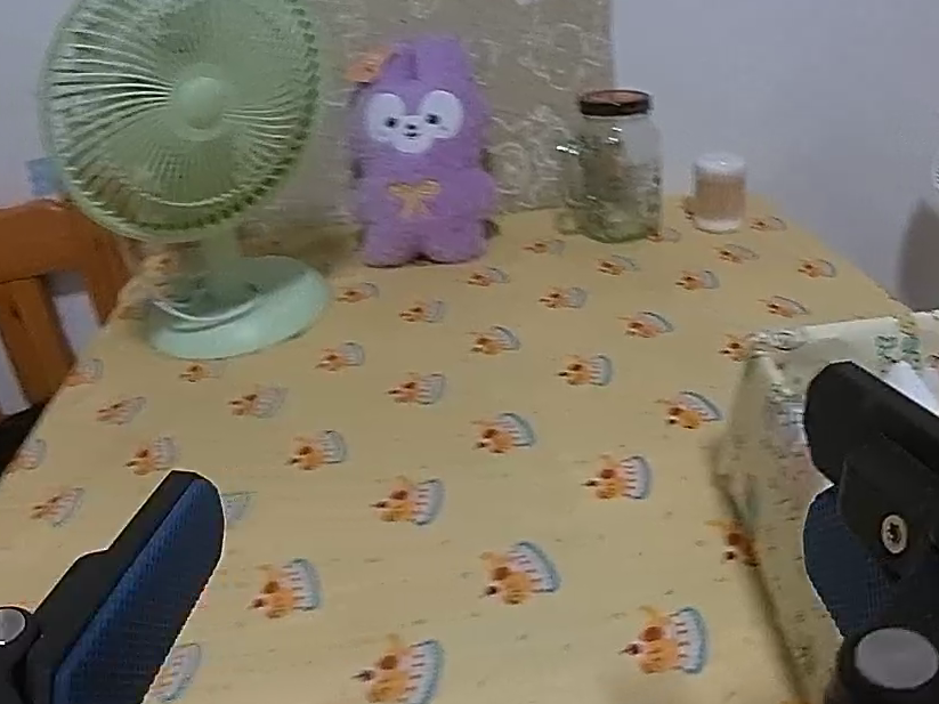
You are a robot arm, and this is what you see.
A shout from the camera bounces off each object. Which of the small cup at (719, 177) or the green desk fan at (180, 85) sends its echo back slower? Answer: the small cup
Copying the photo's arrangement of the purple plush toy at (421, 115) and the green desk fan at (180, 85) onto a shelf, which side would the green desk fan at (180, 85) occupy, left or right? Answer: left
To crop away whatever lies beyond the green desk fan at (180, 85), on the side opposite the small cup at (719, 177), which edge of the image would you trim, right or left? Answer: left
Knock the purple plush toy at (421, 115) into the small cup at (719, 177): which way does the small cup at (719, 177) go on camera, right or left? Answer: right
